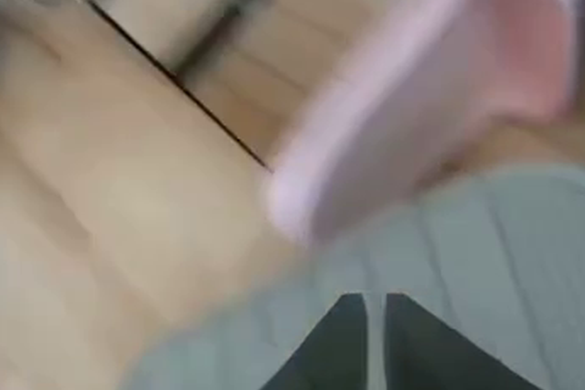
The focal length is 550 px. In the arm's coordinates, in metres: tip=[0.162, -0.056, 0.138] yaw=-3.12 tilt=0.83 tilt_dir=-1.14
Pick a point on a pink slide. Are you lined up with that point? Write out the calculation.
Pink slide: at (465, 61)
Going straight down, the gripper lands at: (496, 379)
Offset right in the image ≈ 0.009 m (measured in the arm's xy plane; from this camera angle, the point appears left of the landing spot)
Offset up in the image ≈ 0.129 m
Image right, in the arm's axes = (cos(yaw), sin(yaw)) = (cos(-3.12), sin(-3.12)) = (-1.000, -0.022)
Image up, in the arm's axes = (-sin(yaw), cos(yaw)) = (0.022, -1.000)
Move = offset right * image right + offset up * image up = 0.009 * (-1.000, -0.022) + 0.129 * (0.022, -1.000) = (-0.006, -0.129) m
New position = tip + move = (0.162, -0.056) + (-0.006, -0.129) = (0.156, -0.185) m
Length of the move = sqrt((-0.006)^2 + (-0.129)^2) = 0.129 m
Lined up (within 0.02 m)? 0.129 >= 0.02, so no
